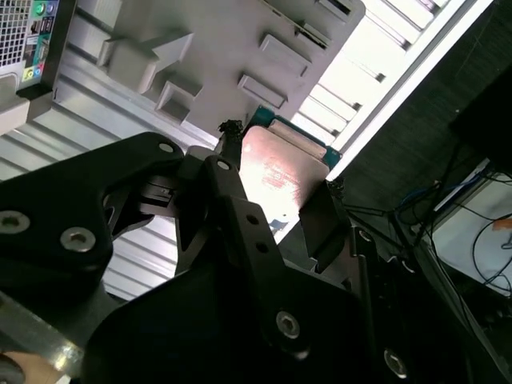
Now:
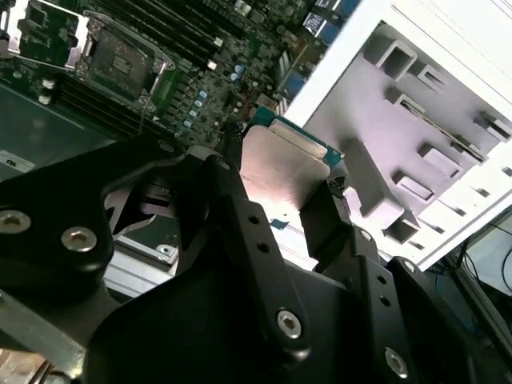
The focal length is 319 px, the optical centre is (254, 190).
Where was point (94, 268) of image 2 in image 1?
on the gripper
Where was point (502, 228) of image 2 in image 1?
[469, 208]
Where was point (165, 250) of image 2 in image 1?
out of view
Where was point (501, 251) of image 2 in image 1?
[470, 233]
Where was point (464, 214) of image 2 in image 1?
[338, 133]
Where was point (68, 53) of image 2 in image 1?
out of view
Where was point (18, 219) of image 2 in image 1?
on the gripper
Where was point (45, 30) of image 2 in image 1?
out of view
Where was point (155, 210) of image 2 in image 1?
on the gripper
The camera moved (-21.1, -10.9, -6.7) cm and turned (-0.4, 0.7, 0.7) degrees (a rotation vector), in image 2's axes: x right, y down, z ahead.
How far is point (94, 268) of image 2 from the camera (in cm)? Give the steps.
In image 1: it moves with the camera, so can't triangulate
Depth by eye ≈ 6.1 cm
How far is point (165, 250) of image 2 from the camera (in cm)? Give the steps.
In image 1: out of view, so can't triangulate
Depth by eye ≈ 29.3 cm
